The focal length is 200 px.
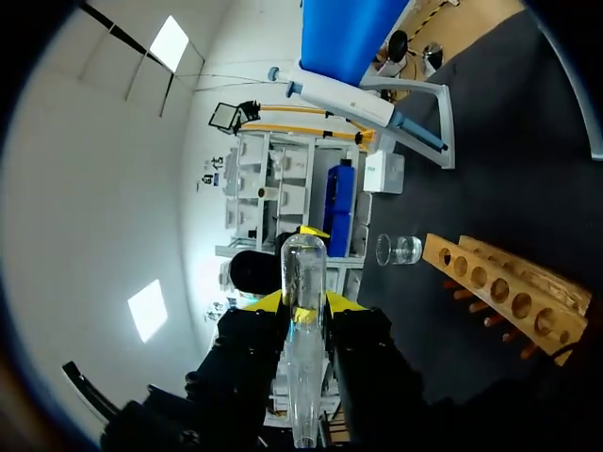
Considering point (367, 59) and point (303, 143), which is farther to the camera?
point (303, 143)

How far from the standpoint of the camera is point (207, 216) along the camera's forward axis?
232.1 cm

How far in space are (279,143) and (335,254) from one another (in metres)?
1.356

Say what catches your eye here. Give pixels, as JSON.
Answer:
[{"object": "tube", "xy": [303, 330]}]

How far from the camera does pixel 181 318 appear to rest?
2307 mm

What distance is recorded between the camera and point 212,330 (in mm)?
2616

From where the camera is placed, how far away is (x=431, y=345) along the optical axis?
0.254m

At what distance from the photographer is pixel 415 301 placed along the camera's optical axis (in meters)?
0.345

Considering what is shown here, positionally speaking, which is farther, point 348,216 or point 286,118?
point 286,118

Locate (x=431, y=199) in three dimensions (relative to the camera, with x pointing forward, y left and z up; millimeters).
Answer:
(334, -247, 42)

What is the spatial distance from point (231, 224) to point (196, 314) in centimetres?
187.3

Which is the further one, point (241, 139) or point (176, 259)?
point (176, 259)

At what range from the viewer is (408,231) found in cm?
41.7

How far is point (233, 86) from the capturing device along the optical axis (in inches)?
81.03

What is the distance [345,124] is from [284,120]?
72.6 centimetres

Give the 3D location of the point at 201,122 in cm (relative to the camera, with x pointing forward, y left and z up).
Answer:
(213.0, 137.4, 128.9)

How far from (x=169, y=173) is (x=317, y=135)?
1.830m

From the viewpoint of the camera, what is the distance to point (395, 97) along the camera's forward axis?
1811 millimetres
